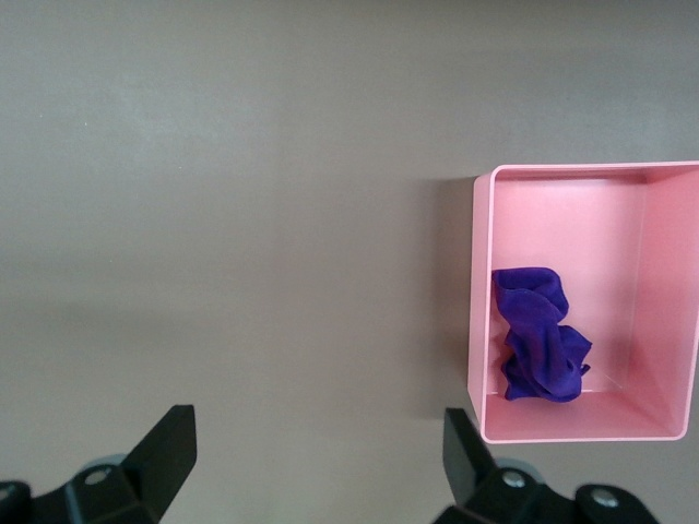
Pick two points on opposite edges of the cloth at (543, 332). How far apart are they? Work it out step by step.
Real size: about 16.9 cm
Edge pixels: (537, 268), (550, 399)
Apparent size = sqrt((550 - 537)^2 + (399 - 268)^2) = 132 px
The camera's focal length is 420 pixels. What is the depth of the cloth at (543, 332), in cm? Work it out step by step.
Depth = focal length * real size / apparent size = 420 * 16.9 / 132 = 53.8 cm
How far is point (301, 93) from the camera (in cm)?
52.0
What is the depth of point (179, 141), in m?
0.532
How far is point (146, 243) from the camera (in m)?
0.556
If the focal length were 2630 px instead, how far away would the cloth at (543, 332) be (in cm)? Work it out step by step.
Depth = focal length * real size / apparent size = 2630 * 16.9 / 132 = 336.7 cm
